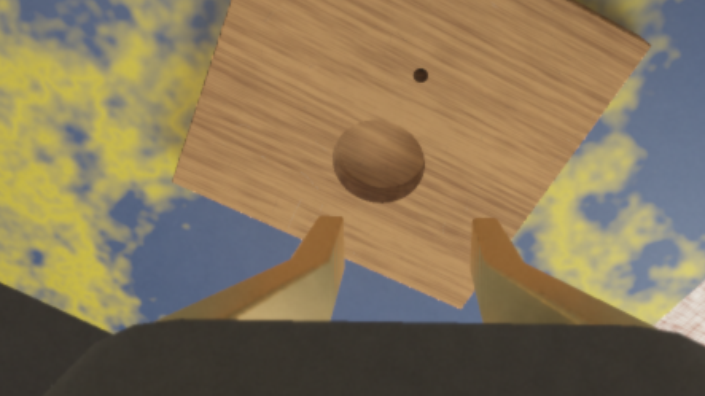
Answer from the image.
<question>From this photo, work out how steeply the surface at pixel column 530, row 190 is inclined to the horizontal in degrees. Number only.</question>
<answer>0</answer>
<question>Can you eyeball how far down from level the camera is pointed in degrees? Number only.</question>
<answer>58</answer>
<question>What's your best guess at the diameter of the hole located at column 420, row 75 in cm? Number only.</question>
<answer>0.5</answer>
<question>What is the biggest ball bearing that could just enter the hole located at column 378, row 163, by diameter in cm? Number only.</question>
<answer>3.4</answer>
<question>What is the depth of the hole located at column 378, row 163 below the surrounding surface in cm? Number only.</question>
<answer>1.2</answer>
